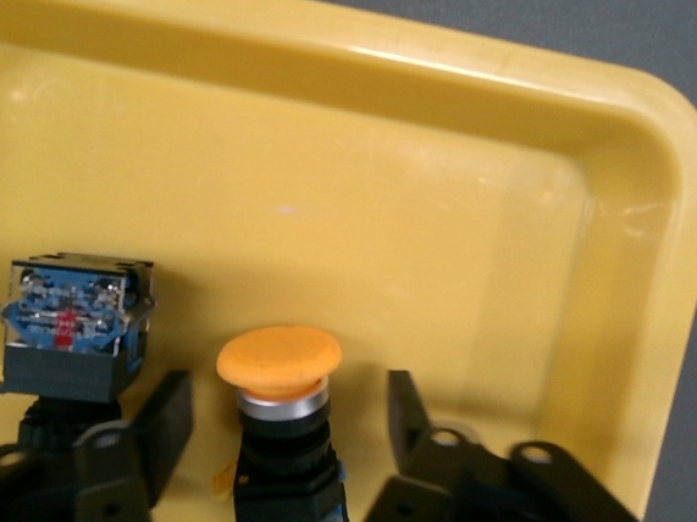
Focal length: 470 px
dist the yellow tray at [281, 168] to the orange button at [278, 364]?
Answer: 65 millimetres
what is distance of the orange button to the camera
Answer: 138 millimetres
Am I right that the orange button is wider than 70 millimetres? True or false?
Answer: false
